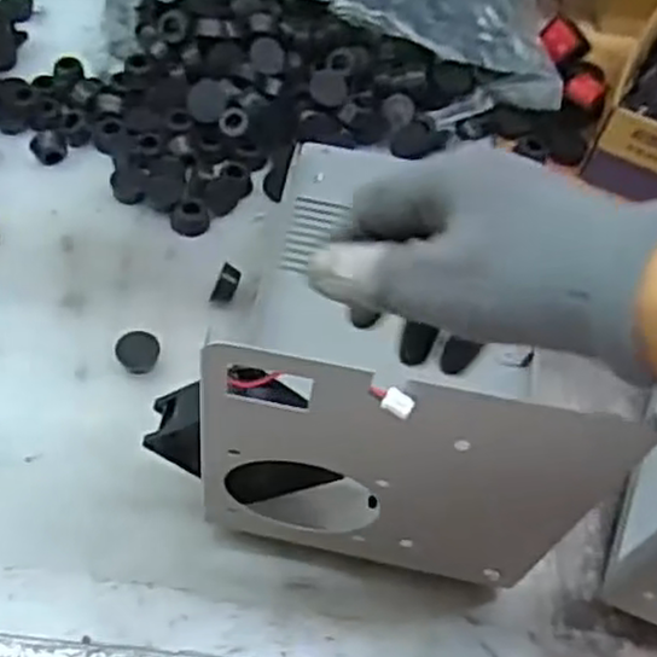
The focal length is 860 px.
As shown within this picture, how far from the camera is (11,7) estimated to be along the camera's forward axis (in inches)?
24.92

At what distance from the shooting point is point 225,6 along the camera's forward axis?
61.5 centimetres

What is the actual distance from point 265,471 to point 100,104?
30.2cm

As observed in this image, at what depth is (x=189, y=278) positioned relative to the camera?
1.729 ft

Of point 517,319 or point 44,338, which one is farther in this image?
point 44,338

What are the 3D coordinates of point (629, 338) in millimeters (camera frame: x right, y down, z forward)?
(85, 4, 258)

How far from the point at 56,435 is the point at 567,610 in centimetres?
28.1

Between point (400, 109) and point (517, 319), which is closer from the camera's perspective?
point (517, 319)

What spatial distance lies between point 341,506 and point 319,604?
5.2cm

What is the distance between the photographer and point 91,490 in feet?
1.42

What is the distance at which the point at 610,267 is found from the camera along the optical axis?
0.26 m

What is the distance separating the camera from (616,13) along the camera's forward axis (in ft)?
2.30

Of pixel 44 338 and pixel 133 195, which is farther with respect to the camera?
pixel 133 195

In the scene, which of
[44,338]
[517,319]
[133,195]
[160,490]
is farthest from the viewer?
[133,195]

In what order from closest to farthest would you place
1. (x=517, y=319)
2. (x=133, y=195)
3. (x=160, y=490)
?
(x=517, y=319) < (x=160, y=490) < (x=133, y=195)

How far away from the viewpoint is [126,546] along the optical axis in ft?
1.37

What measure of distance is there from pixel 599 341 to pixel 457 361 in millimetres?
97

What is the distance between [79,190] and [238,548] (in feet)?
0.87

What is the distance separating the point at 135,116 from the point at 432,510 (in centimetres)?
35.5

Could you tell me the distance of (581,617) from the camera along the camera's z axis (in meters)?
0.43

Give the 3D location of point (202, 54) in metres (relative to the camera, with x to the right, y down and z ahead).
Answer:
(-0.085, -0.178, 0.587)

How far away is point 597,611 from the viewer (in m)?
0.43

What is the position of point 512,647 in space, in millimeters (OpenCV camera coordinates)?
(89, 156, 414)
